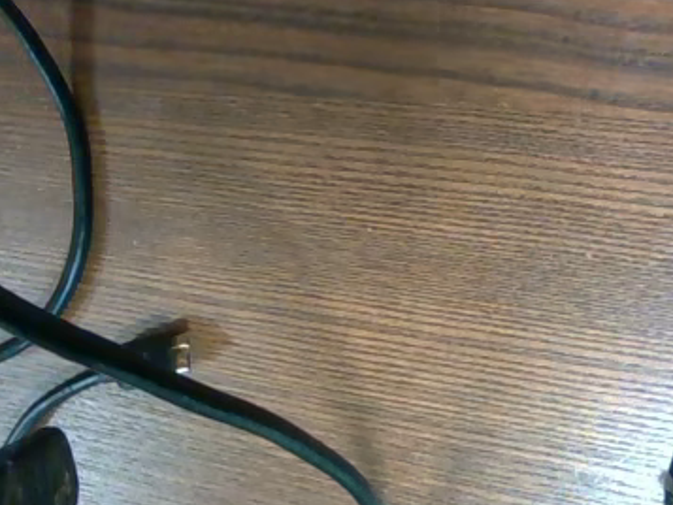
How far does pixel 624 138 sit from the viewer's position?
161 mm

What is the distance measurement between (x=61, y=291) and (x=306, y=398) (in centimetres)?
9.1

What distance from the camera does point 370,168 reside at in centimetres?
18.1

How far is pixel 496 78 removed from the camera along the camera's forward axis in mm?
168

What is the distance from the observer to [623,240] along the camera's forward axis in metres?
0.165

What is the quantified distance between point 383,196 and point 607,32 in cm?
7.6

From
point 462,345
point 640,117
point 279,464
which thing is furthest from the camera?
point 279,464

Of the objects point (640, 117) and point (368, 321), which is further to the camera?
point (368, 321)

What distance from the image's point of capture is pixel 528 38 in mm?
165

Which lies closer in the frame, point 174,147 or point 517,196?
point 517,196

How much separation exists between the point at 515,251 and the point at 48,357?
0.537 feet

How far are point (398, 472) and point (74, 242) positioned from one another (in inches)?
5.11

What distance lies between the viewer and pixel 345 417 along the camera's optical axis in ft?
0.633

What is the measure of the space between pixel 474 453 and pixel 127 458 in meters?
0.120

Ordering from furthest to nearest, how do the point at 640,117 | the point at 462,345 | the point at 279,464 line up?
1. the point at 279,464
2. the point at 462,345
3. the point at 640,117

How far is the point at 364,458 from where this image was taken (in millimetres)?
193

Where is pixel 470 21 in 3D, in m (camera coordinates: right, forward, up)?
(0.038, 0.168, 0.064)

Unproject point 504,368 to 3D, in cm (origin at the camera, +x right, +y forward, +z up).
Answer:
(5.0, 17.8, -3.4)

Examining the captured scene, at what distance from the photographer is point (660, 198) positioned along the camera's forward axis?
161 mm

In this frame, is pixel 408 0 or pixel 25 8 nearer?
pixel 408 0

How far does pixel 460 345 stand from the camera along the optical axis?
0.180m

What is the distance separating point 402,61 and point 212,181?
70 millimetres

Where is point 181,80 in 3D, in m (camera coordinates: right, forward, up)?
(-0.048, 0.193, 0.054)
